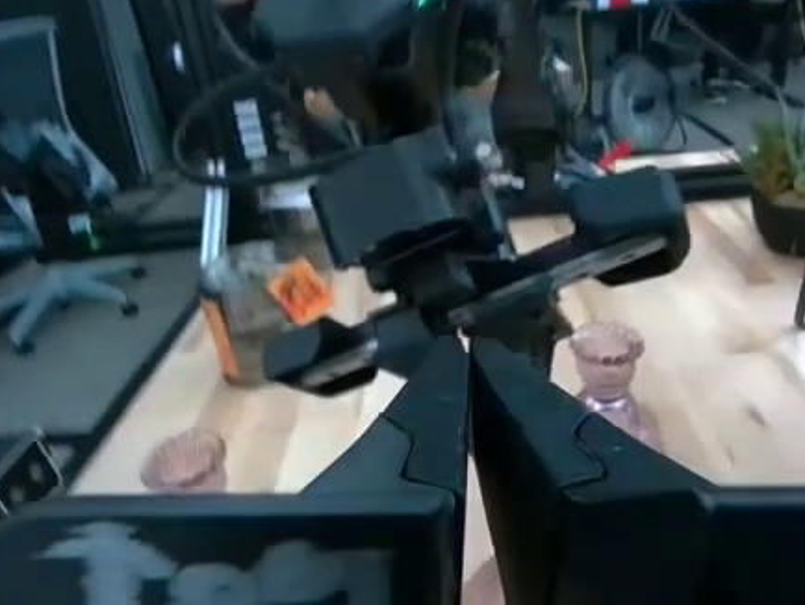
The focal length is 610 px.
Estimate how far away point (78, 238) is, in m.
0.777
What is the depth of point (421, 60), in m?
0.213
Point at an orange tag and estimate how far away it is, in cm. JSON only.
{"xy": [301, 290], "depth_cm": 46.1}
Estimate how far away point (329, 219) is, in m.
0.212
